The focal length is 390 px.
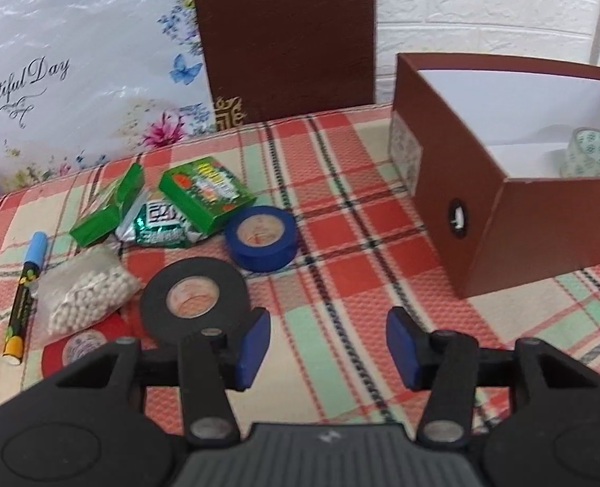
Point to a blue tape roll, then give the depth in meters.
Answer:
[261, 239], 0.296 meters

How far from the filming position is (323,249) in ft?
0.995

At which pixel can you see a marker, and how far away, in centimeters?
(24, 299), 26.5 centimeters

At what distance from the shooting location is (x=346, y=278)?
11.06 inches

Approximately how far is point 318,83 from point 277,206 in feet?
0.652

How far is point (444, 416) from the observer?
6.2 centimetres

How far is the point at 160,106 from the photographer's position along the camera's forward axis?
1.383 feet

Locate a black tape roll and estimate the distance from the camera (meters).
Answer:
(195, 299), 0.256 meters

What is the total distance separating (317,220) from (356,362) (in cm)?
13.5

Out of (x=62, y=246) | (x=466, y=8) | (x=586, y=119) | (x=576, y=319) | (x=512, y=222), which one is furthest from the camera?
(x=466, y=8)

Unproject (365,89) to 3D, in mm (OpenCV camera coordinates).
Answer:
(82, -197, 469)

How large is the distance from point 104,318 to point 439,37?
0.523m

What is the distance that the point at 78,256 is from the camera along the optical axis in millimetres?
268

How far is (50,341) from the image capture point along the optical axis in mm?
227

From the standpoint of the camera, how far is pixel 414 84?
27.2 centimetres

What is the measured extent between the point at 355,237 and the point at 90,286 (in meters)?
0.202

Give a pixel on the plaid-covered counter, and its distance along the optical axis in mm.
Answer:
(348, 252), 300 mm

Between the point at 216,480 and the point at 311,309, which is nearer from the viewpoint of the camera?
the point at 216,480

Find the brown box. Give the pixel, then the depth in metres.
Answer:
[563, 226], 0.209 metres

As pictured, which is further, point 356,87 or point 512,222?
point 356,87

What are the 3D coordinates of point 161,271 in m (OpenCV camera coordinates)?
(-0.101, 0.021, 0.275)

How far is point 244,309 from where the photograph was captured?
249mm
